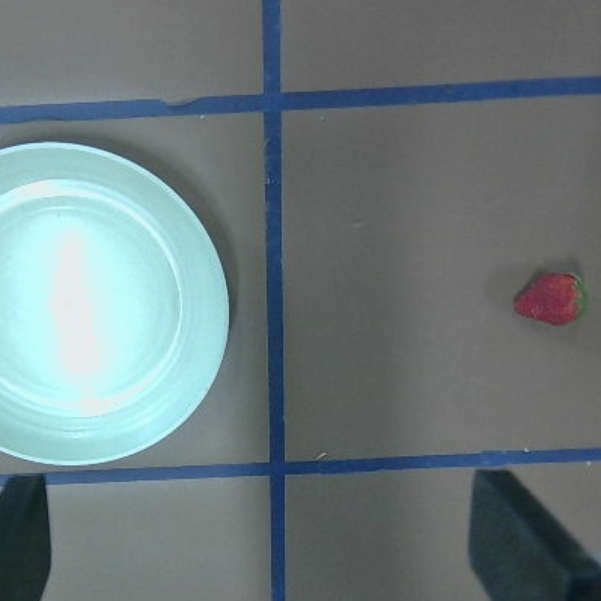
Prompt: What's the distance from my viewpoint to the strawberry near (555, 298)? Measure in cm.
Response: 41.2

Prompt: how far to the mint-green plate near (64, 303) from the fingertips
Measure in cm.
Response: 29.1

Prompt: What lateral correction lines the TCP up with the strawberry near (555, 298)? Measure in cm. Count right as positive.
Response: +18.6

